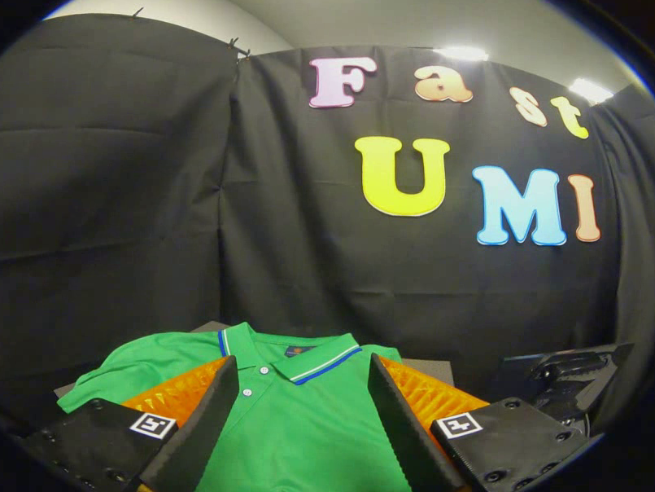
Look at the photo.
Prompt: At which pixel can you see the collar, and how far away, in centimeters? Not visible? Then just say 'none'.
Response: <290, 354>, 30.2 centimetres

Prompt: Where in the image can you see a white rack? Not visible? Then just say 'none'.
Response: none

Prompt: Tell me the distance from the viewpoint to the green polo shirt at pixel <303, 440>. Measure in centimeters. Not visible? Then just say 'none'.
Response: 15.5

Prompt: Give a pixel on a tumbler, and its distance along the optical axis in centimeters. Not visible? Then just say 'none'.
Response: none

